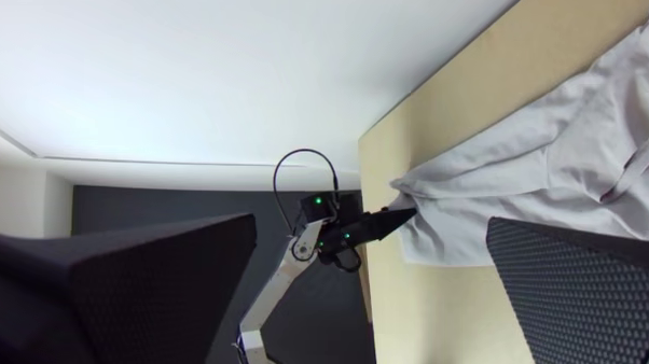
Question: Nearer to camera: pixel (442, 295), or the t-shirt at (548, 182)? Tell me briefly.
Answer: The t-shirt at (548, 182), I think.

Question: How far off is pixel (412, 359) from the t-shirt at (548, 182)? Tell me briefly.
Answer: Somewhere around 54.9 centimeters.

Question: Say whether pixel (60, 229) is located less than 280 centimeters from the camera that shot this. Yes or no?
Answer: yes

Question: please estimate depth for pixel (119, 190)
Answer in a sentence.
Answer: It's 173.2 centimeters away.

Question: Is pixel (276, 96) at less than 50 centimeters from the camera? Yes or no?
Answer: no

